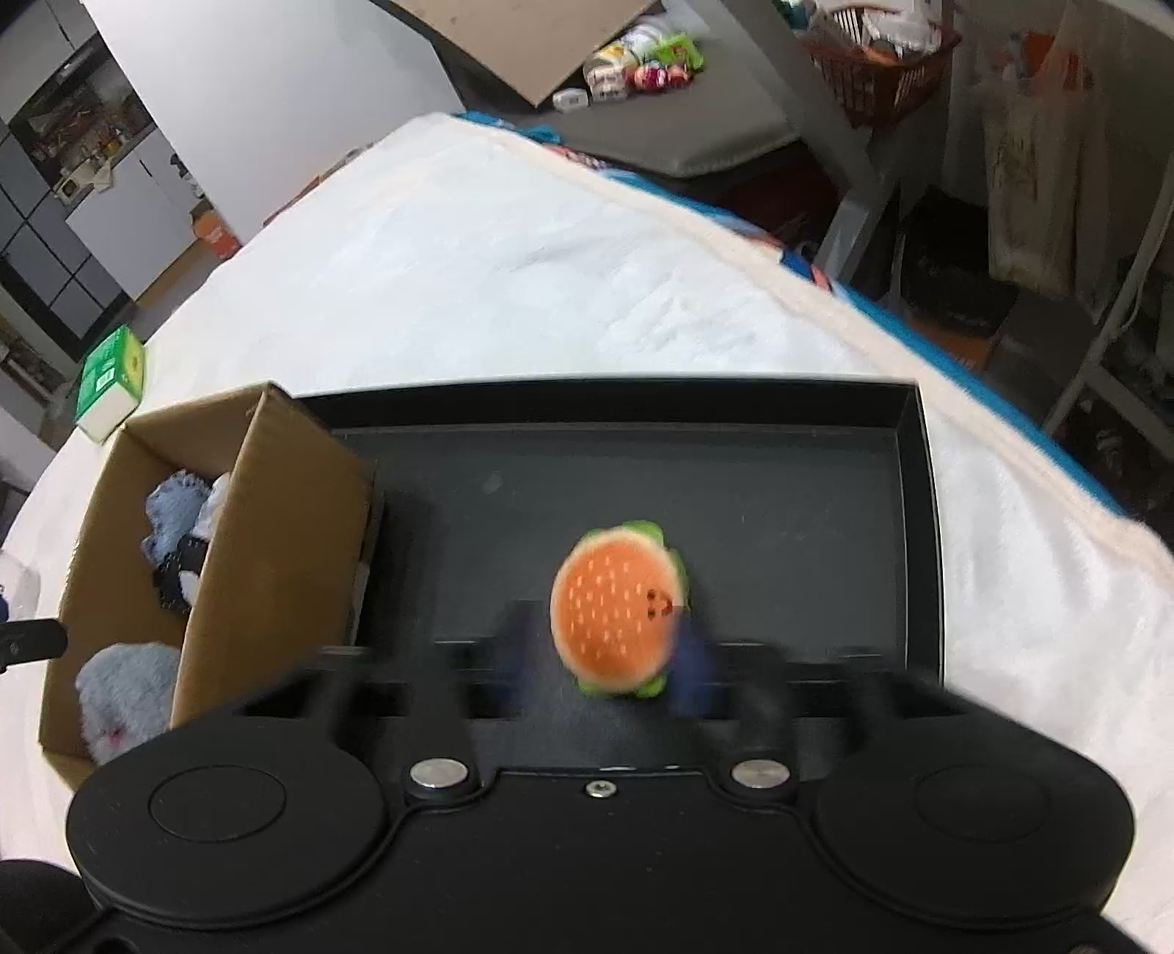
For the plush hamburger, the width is 3.1 centimeters.
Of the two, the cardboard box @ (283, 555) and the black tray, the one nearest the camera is the cardboard box.
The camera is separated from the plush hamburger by 12.8 centimeters.
